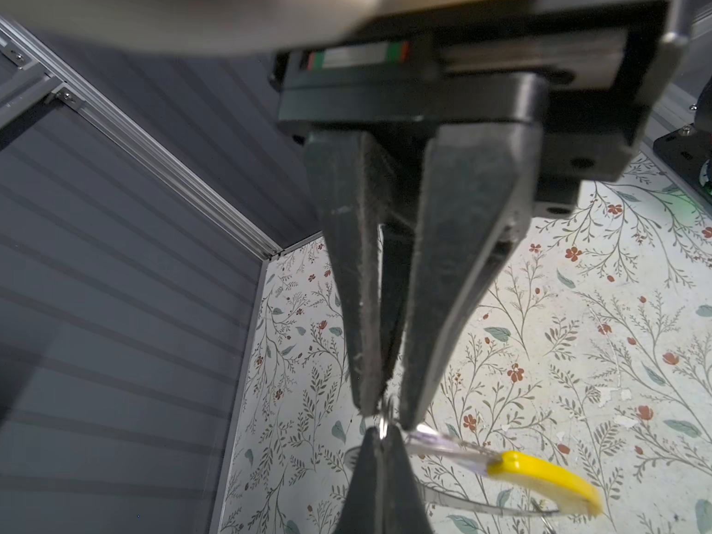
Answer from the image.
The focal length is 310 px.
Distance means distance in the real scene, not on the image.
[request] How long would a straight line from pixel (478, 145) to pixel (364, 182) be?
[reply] 29 mm.
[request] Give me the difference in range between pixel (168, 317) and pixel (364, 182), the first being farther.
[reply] 480 mm.
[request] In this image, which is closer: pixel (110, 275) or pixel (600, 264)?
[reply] Pixel (600, 264).
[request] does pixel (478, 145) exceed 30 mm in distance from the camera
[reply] Yes.
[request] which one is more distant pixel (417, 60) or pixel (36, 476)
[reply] Pixel (36, 476).
